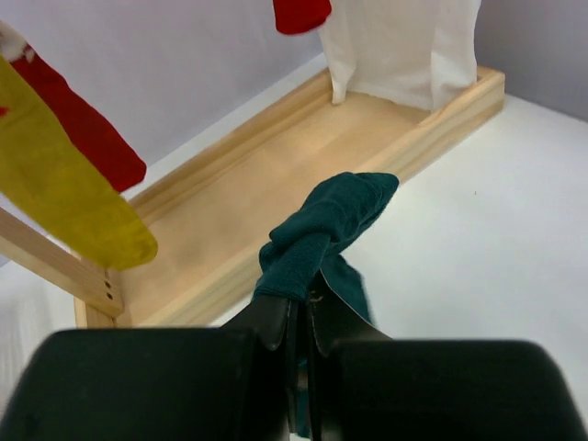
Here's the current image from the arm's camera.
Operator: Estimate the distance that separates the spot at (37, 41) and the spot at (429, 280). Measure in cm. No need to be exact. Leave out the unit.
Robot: 62
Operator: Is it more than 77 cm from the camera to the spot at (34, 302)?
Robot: No.
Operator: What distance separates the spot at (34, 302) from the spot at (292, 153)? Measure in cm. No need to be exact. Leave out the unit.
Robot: 46
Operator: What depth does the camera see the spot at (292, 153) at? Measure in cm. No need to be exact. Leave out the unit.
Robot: 53
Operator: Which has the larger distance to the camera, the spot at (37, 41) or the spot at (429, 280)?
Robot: spot at (37, 41)
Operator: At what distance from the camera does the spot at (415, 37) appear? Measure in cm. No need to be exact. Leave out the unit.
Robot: 42
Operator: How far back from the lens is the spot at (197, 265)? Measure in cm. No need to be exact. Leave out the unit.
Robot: 46
